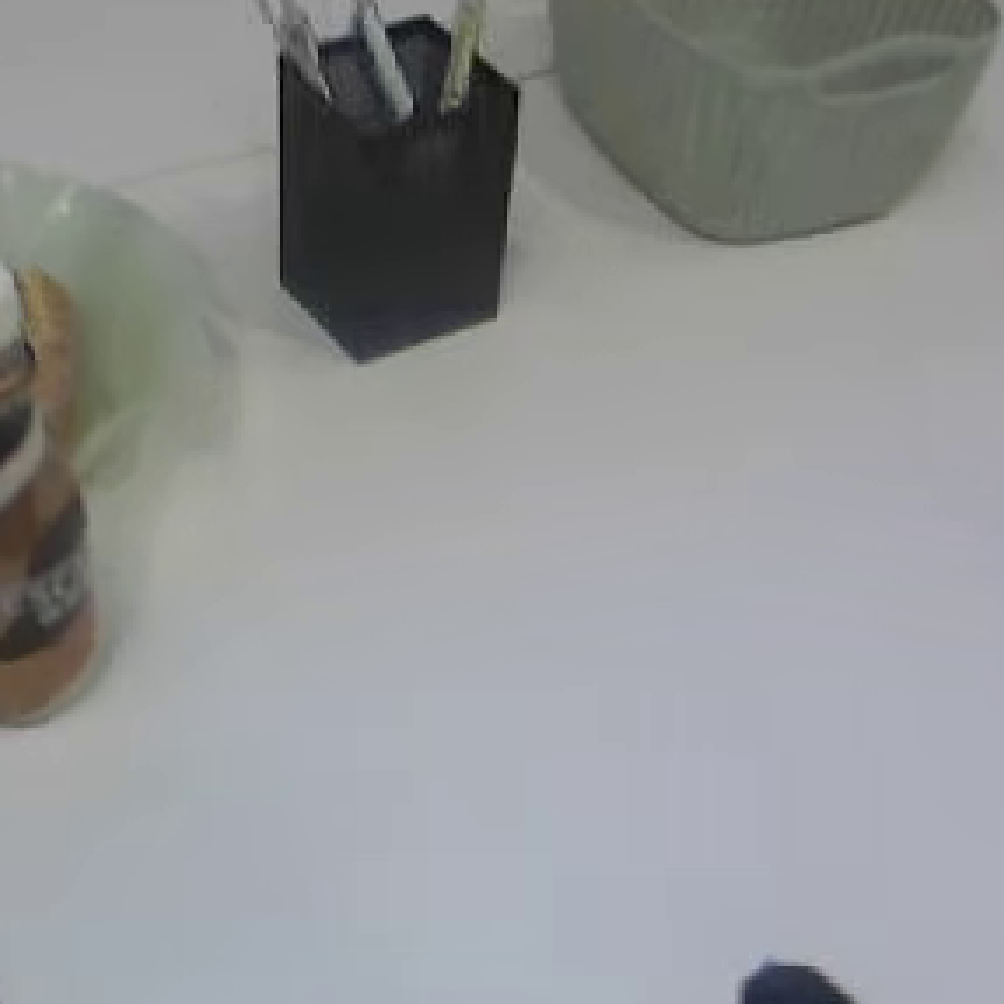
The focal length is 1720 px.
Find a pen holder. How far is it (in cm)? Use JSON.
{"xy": [393, 208], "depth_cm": 67.9}
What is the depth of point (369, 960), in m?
0.521
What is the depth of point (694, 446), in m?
0.691
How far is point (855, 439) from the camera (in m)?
0.696
